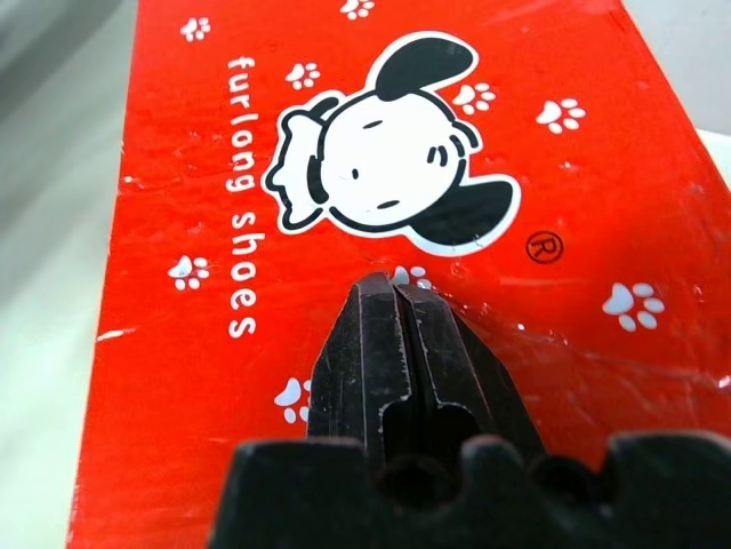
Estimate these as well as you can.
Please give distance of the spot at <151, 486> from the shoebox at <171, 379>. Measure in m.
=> I'd say 0.024 m.
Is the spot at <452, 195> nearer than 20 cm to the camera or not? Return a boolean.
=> true
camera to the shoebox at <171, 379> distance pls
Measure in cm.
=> The depth is 10.8 cm.
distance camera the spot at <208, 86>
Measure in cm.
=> Estimated at 14.5 cm.
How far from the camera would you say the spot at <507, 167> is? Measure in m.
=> Roughly 0.114 m from the viewpoint.
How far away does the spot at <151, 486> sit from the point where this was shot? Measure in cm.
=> It's about 9.9 cm away.
